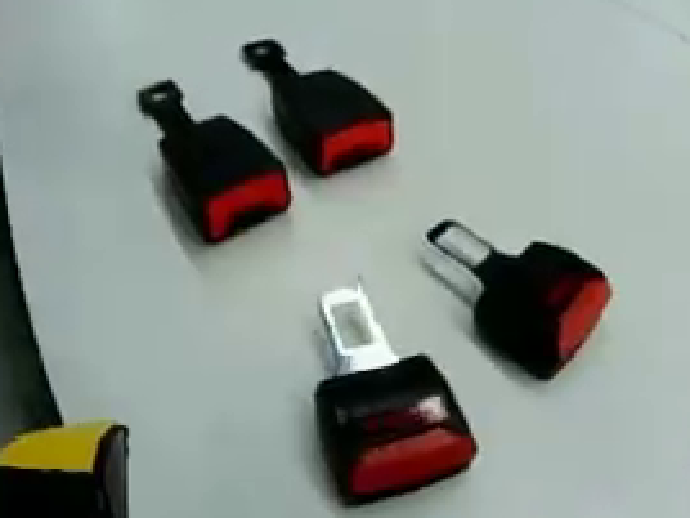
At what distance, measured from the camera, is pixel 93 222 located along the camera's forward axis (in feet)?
0.919

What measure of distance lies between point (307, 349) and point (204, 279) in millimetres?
62

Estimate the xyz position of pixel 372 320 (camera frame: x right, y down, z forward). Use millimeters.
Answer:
(12, 28, 243)

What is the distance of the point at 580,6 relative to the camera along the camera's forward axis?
46.7cm

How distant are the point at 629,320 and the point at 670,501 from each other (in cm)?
9.4

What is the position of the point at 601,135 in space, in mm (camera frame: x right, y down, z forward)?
(172, -80, 332)

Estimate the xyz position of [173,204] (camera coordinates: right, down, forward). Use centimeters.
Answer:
(-9.4, -2.7, 28.9)

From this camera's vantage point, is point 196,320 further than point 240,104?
No

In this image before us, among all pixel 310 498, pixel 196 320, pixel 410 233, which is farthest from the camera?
pixel 410 233

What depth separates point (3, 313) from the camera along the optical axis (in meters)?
0.257

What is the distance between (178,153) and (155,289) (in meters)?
0.073

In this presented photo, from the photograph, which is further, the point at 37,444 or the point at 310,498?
the point at 310,498

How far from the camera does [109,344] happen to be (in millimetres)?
234

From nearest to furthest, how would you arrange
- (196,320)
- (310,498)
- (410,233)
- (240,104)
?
(310,498)
(196,320)
(410,233)
(240,104)

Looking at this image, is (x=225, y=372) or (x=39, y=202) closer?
(x=225, y=372)

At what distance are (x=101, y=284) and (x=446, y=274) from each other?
0.170m

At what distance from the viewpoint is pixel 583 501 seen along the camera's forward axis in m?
0.189

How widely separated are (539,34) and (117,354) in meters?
0.405

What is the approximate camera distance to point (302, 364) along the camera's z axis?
9.12 inches

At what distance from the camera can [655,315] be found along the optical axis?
9.56 inches

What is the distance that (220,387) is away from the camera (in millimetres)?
224

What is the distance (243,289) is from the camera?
25.6 cm

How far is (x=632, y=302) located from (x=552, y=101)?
0.568 feet
